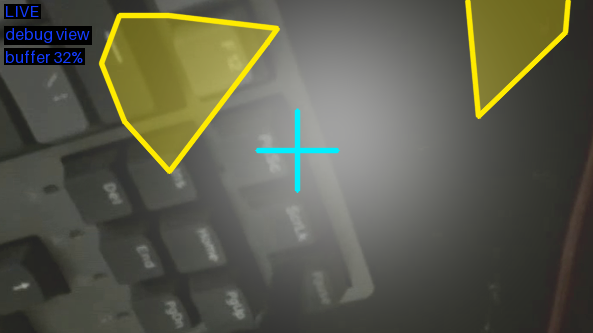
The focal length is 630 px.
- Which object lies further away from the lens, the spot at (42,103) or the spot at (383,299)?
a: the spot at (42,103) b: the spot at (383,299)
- b
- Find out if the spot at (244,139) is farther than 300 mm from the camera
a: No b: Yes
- a
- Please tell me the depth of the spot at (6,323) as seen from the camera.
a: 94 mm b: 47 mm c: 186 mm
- c
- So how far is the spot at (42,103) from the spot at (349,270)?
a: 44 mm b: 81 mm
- b
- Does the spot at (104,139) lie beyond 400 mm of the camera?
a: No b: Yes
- a
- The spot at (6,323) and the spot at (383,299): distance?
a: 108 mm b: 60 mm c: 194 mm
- a
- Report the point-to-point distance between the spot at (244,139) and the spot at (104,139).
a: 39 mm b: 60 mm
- a
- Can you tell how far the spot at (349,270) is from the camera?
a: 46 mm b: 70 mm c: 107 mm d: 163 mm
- d
